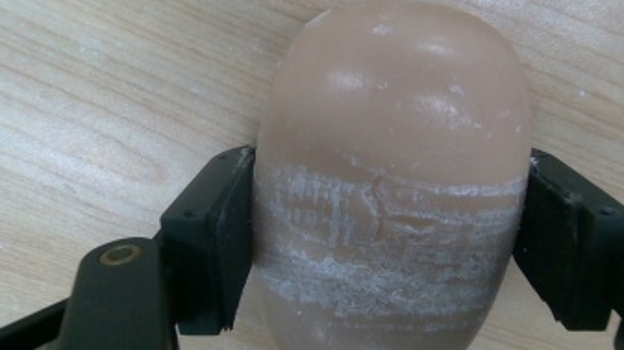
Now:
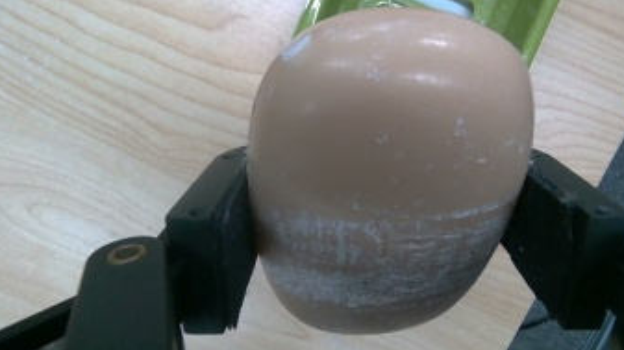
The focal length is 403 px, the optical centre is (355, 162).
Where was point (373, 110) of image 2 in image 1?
moved
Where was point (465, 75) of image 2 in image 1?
moved
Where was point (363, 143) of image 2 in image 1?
moved
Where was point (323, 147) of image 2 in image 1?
moved
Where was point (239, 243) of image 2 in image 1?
on the gripper
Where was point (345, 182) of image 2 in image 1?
moved
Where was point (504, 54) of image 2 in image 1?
moved
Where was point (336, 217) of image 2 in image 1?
moved
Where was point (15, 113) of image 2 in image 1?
out of view
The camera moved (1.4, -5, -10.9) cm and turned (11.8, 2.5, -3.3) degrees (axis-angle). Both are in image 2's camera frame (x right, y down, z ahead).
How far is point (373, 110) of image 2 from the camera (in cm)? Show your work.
Same point in image 1: it moved, so can't triangulate
Depth ≈ 7.0 cm
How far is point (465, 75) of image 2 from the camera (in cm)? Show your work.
Same point in image 1: it moved, so can't triangulate
Depth ≈ 6.9 cm
